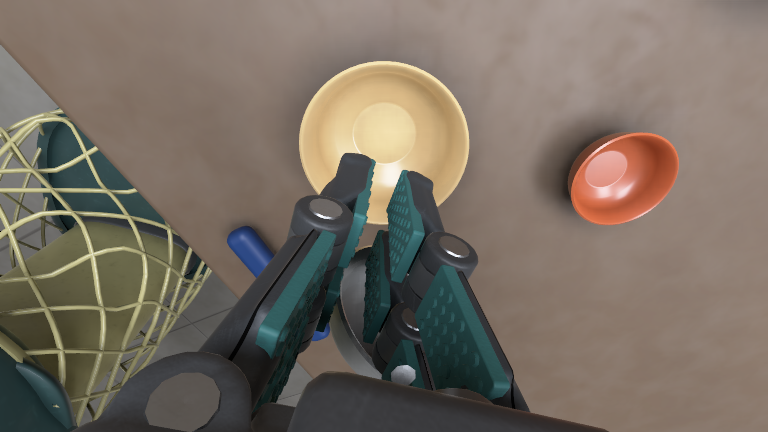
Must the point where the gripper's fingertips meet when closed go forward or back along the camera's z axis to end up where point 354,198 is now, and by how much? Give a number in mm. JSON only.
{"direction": "back", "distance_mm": 29}

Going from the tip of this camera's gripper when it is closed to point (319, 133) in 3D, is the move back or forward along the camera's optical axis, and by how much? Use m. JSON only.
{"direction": "forward", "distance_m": 0.130}

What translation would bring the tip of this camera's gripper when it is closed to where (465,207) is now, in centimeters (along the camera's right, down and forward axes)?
(8.2, -1.6, 19.1)

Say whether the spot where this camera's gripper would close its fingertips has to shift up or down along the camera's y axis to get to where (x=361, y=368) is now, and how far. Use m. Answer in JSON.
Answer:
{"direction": "down", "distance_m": 0.046}

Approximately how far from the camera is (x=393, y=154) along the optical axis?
29.4cm

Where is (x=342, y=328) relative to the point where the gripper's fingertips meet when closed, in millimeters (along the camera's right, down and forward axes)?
(-9, 32, -10)

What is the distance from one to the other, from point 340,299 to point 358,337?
2.8cm

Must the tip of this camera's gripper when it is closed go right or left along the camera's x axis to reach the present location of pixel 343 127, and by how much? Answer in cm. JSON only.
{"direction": "left", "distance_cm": 2.6}

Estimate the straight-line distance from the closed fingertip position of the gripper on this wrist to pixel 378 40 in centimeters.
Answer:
18.3

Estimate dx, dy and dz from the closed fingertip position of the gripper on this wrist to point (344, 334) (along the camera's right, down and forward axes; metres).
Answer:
(-0.008, 0.034, -0.011)

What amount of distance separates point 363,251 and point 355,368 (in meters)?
0.049

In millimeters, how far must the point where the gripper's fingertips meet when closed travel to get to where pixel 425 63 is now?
182

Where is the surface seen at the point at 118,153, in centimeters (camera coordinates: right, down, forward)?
(-23.0, -5.4, 30.3)

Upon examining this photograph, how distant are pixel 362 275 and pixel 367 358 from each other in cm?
5.1

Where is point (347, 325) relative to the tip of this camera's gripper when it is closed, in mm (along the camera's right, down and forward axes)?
(-7, 31, -11)

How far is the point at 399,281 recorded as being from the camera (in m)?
0.110

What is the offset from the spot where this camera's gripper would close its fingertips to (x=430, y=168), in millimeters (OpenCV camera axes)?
(44, -48, 152)

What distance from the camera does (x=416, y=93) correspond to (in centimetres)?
26.0

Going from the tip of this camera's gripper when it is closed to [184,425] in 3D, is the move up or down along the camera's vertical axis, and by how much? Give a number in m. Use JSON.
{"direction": "down", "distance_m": 0.016}

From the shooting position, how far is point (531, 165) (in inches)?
12.00
